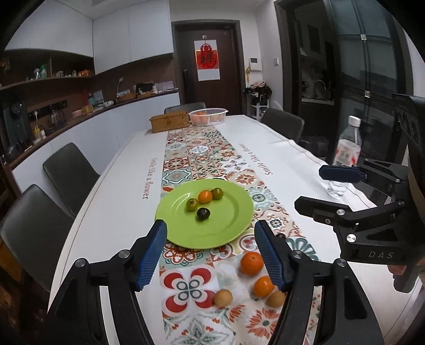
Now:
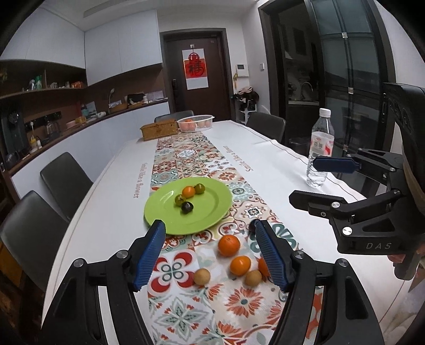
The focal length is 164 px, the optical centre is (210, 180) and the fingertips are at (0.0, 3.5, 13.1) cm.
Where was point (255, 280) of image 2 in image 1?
[279, 302]
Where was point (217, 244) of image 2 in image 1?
[240, 261]
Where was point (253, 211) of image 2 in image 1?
[275, 222]
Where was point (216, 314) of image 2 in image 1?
[237, 336]
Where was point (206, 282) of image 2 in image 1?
[227, 304]
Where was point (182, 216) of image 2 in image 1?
[197, 223]
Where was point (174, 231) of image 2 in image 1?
[190, 243]
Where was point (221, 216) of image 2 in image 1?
[243, 229]
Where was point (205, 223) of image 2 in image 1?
[225, 235]
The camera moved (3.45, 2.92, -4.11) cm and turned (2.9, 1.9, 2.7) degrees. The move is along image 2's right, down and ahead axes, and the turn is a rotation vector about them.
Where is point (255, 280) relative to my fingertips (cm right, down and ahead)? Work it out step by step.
Same point in image 1: (279, 302)
Lens distortion: too large to triangulate
Depth by eye ≈ 20.5 cm
Right of the camera ≈ 6.7 cm
Down from the camera ≈ 15.0 cm
From the fingertips = (right, down, depth) − fingertips = (6.7, 15.0, 20.5) − (0.0, 3.5, 13.1) = (6.7, 11.5, 7.4) cm
Between the fingers? no
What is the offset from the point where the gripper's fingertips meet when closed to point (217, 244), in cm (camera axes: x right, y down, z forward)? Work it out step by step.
Same point in image 1: (240, 261)
Lens distortion: too large to triangulate
Depth by eye ≈ 27.4 cm
Right of the camera ≈ 1.3 cm
Down from the camera ≈ 11.4 cm
From the fingertips = (right, down, depth) − fingertips = (1.3, 11.4, 27.4) − (0.0, 3.5, 13.1) = (1.3, 7.9, 14.3) cm
Between the fingers? no
